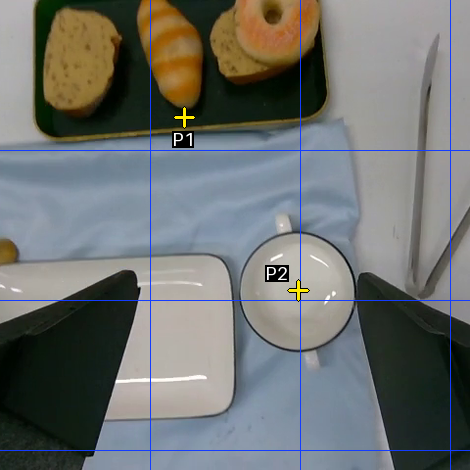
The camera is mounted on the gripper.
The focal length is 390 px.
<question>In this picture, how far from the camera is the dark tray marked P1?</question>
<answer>About 0.414 m.</answer>
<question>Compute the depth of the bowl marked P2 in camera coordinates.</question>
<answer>0.376 m, roughly.</answer>
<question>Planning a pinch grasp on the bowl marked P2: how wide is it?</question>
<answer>The bowl marked P2: about 0.106 m.</answer>
